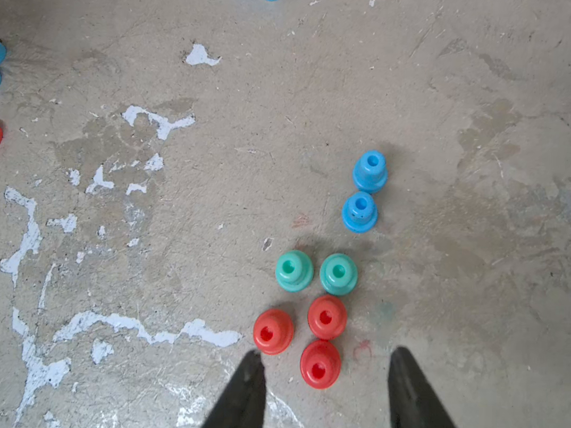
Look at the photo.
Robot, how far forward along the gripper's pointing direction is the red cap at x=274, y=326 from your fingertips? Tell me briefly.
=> Something like 88 mm.
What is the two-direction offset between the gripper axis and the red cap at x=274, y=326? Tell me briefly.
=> It's 30 mm left and 88 mm down.
